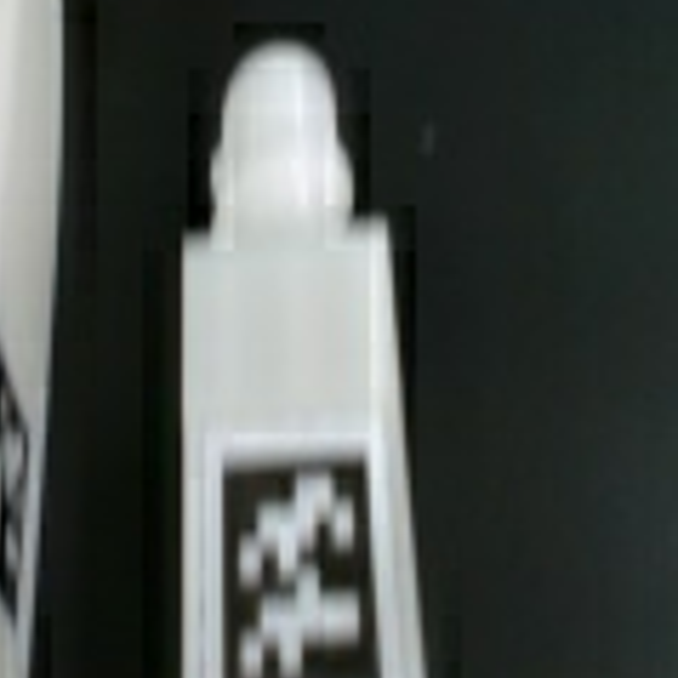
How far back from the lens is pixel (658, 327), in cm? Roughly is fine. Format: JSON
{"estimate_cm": 17}

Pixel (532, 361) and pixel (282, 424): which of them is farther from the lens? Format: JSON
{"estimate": "pixel (532, 361)"}

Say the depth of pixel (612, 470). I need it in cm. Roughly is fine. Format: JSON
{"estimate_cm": 16}

